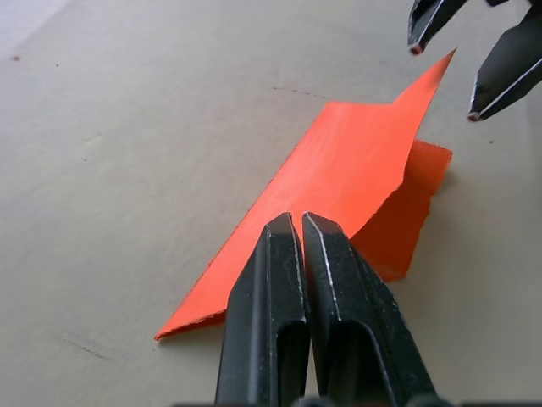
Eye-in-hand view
depth check: point column 170, row 37 vs point column 327, row 343, which is farther

Point column 170, row 37.

Find how much deeper point column 87, row 50 is than point column 128, row 132 in this image.

2.6 cm.

As seen in the photo, which lies farther from the camera: point column 333, row 19 or point column 187, row 142?

Point column 333, row 19.

Looking at this photo, what's the depth of point column 174, row 221?

14.9 cm.

What's the length of the vector from point column 174, row 221 to point column 170, row 37?

13.1 cm.

Any idea how far point column 333, row 19 is from point column 187, row 142?

15.0 cm.

